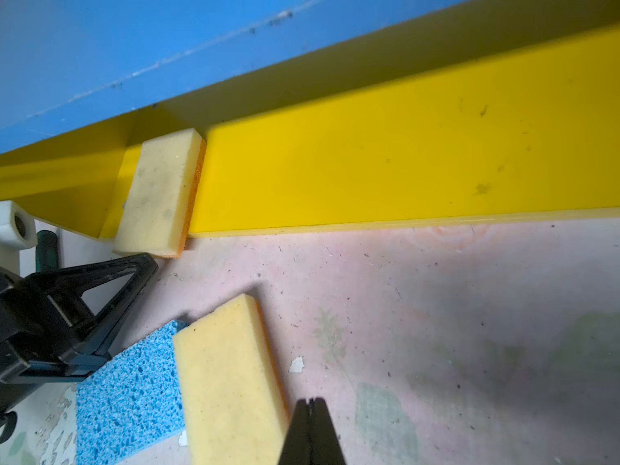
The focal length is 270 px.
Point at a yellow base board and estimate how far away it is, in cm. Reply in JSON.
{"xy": [417, 161], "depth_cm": 18.9}
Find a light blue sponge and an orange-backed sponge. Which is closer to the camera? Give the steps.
Light blue sponge: pixel (130, 389), depth ≈ 22.5 cm
Orange-backed sponge: pixel (232, 389), depth ≈ 18.4 cm
Compare the depths: 18.4 < 22.5
Answer: orange-backed sponge
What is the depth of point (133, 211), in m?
0.259
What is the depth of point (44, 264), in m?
0.326
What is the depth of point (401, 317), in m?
0.177
